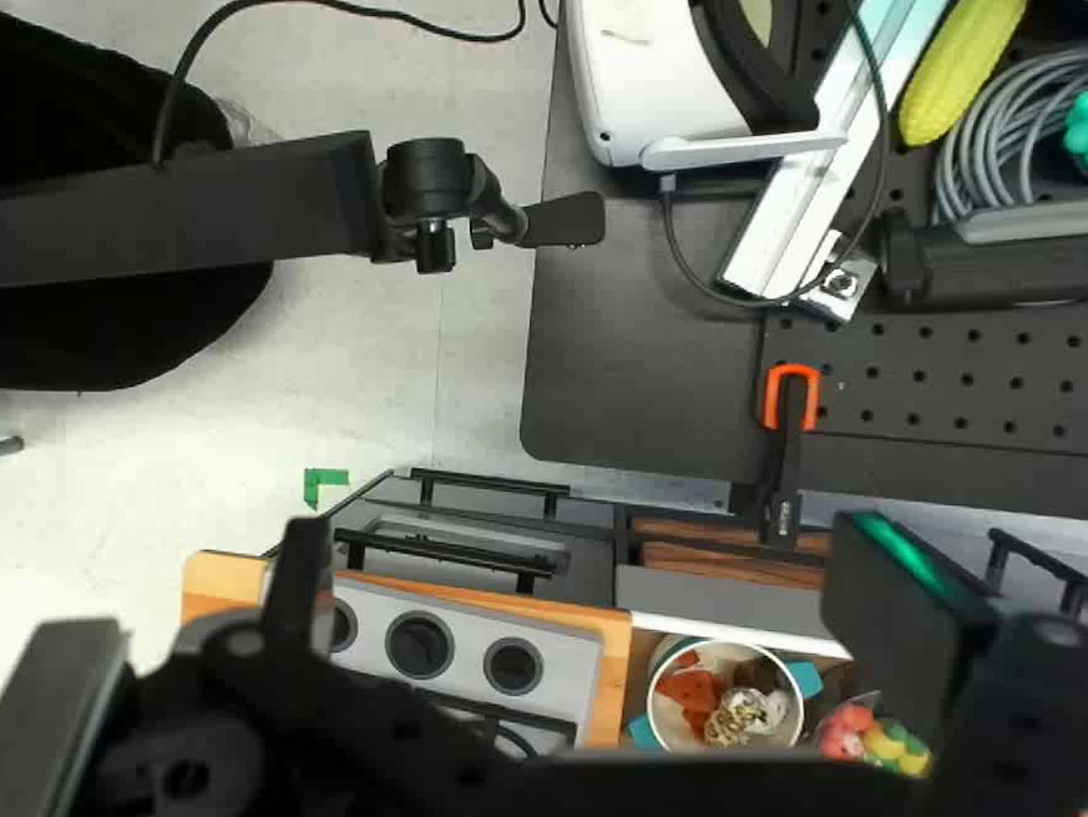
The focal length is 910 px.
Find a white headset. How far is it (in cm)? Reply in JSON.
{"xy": [673, 74], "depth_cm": 50.6}
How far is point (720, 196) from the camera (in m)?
0.568
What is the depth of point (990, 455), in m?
0.549
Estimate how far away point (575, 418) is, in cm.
61.3
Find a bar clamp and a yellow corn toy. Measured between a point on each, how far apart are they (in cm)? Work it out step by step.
Bar clamp: pixel (783, 479), depth ≈ 55.0 cm
Yellow corn toy: pixel (961, 70), depth ≈ 48.5 cm
Difference across the image ≈ 22.9 cm
Depth difference = 55.0 - 48.5 = 6.5 cm
Straight-line distance = √(difference across the image² + depth difference²) = √(22.9² + 6.5²) = 23.8 cm
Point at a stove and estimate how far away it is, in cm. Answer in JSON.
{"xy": [465, 680], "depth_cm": 78.7}
